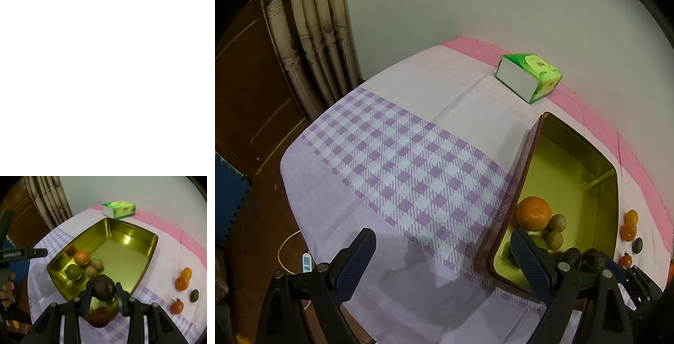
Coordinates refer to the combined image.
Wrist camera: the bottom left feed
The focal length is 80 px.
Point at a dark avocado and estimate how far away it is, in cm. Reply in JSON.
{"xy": [103, 287], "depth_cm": 10.0}
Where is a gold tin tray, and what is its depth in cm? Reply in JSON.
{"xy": [129, 256], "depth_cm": 19.2}
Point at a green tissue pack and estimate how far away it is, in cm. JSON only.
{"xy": [118, 209], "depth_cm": 26.6}
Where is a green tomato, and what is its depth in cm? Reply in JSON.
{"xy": [74, 272], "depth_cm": 15.6}
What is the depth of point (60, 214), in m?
0.81
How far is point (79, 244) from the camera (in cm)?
20.6
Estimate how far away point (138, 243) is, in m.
0.21
